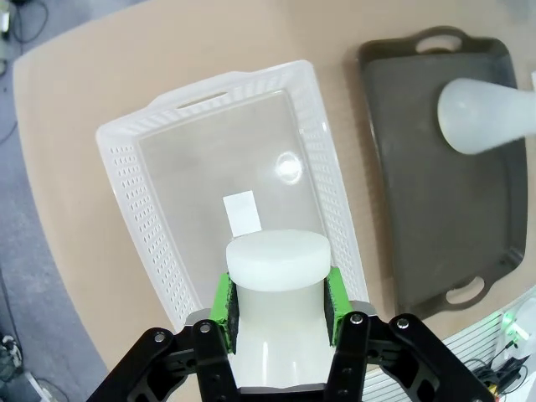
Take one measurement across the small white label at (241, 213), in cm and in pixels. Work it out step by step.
True size ≈ 3.4 cm
Opposite edges: (228, 217), (256, 210)
Size in pixels = √((256 - 228)² + (217 - 210)²) = 29 px
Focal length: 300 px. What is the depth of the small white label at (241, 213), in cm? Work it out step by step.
Depth = focal length · true size / size in pixels = 300 · 3.4 / 29 = 35.2 cm
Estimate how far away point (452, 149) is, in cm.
36.6
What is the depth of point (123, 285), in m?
0.359
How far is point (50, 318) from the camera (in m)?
1.250
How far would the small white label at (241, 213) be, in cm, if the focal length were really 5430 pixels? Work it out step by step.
Depth = focal length · true size / size in pixels = 5430 · 3.4 / 29 = 636.6 cm
